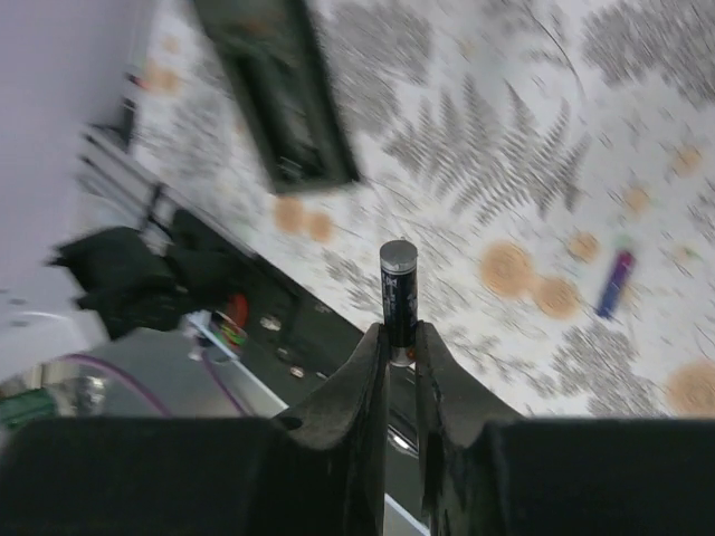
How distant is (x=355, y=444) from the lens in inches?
2.76

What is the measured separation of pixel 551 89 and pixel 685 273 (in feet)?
0.470

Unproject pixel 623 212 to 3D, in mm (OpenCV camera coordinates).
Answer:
(167, -35, 288)

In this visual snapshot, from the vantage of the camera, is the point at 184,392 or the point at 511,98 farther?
the point at 184,392

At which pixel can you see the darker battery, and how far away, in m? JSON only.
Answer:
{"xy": [397, 293], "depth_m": 0.128}

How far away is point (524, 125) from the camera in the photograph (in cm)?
31.9

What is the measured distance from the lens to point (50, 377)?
775 millimetres

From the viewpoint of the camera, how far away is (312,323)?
462 millimetres

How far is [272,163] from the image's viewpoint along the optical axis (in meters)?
0.176

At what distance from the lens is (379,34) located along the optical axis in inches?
14.90

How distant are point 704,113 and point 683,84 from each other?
21 millimetres

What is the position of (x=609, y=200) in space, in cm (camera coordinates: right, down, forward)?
(16.0, -4.3, 29.2)

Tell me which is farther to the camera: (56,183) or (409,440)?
(56,183)

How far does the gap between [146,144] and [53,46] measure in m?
0.152

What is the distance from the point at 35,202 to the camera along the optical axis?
26.23 inches

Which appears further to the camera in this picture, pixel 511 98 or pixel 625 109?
pixel 511 98

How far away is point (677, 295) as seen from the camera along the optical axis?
275 mm

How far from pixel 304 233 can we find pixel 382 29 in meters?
0.185
